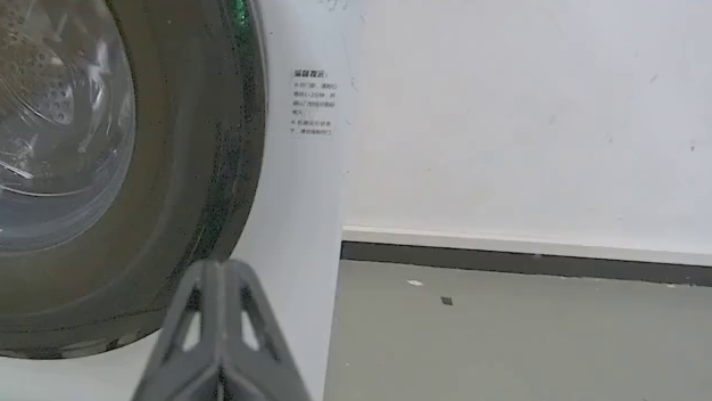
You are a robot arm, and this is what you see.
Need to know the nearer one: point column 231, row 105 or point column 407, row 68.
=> Point column 231, row 105
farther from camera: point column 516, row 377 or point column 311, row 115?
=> Point column 516, row 377
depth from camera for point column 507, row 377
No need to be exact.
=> 87 cm
